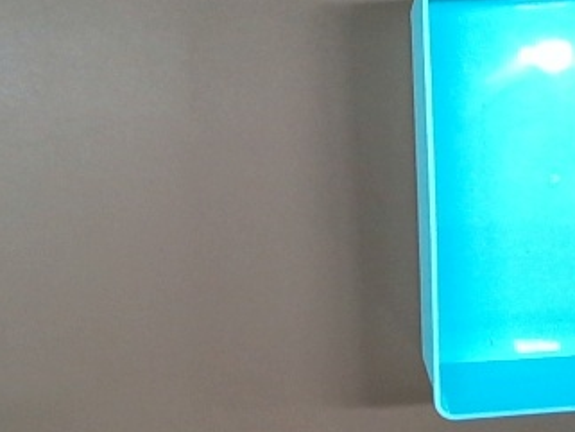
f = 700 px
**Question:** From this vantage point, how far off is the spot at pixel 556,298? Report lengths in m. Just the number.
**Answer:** 0.587

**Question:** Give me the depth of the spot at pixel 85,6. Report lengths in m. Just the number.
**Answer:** 0.567

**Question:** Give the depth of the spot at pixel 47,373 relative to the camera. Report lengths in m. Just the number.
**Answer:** 0.593

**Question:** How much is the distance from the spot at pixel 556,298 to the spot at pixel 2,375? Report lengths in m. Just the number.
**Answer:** 0.483

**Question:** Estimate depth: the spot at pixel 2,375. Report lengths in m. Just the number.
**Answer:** 0.594

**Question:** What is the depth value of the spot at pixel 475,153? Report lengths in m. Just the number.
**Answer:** 0.576

